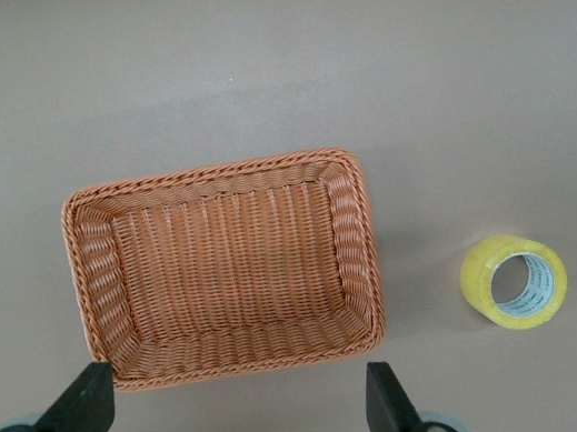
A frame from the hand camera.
In this image, the depth of the point at (361,404) is roughly 561 mm.
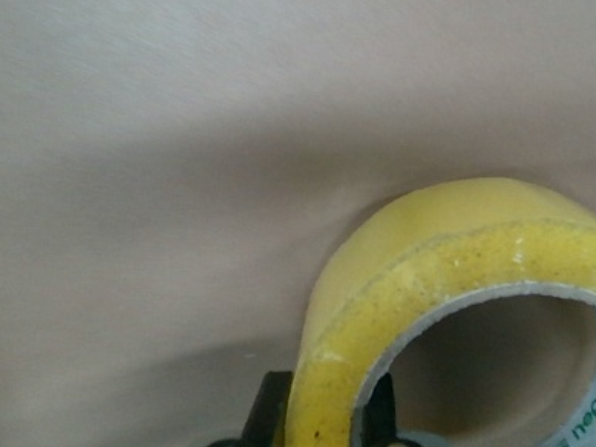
In this image, the depth of the point at (469,185) is roughly 159 mm.
